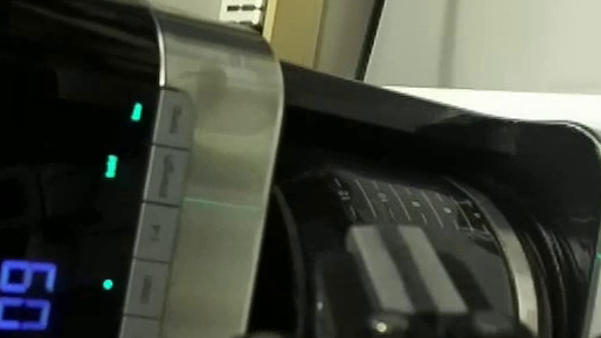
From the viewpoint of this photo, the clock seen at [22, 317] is 21.9 centimetres away.
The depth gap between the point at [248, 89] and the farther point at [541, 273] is 11.6 centimetres.
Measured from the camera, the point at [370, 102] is 36.5 centimetres away.
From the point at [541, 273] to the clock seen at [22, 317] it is 23.3 centimetres.
